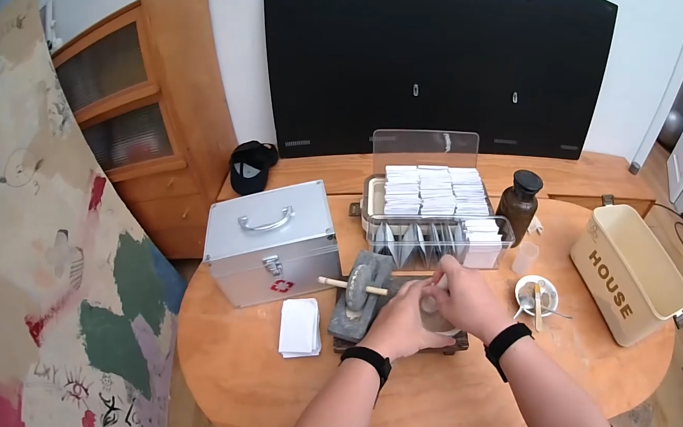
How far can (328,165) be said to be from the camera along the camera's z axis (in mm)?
1262

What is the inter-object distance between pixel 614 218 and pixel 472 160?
14.35 inches

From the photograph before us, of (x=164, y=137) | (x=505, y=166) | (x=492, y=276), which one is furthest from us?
(x=505, y=166)

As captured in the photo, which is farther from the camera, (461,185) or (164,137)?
(164,137)

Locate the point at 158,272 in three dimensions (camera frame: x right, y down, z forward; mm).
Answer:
(-881, 247, 1320)

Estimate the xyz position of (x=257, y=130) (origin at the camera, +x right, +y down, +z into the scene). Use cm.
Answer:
(-36.3, -34.9, 129.2)

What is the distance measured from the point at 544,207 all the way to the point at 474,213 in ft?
1.14

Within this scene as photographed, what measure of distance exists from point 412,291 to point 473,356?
18.8 centimetres

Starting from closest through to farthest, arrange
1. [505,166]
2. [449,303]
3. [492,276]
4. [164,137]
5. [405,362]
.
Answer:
[449,303] < [405,362] < [492,276] < [164,137] < [505,166]

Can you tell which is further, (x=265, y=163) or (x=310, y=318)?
(x=265, y=163)

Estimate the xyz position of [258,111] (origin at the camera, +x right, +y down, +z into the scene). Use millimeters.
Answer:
(-349, -415, 1235)

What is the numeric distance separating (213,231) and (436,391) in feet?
1.58

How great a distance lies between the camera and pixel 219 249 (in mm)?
524

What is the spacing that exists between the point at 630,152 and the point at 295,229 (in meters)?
2.18

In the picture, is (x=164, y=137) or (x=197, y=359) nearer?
(x=197, y=359)

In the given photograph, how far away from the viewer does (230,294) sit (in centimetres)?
58.4

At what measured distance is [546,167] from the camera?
4.405 ft

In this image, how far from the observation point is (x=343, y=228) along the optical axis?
2.509ft

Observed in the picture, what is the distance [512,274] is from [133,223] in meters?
1.38

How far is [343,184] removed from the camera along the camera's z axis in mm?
1195

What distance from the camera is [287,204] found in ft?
1.89

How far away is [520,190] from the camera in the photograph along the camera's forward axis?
22.49 inches

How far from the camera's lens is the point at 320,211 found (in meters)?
0.55
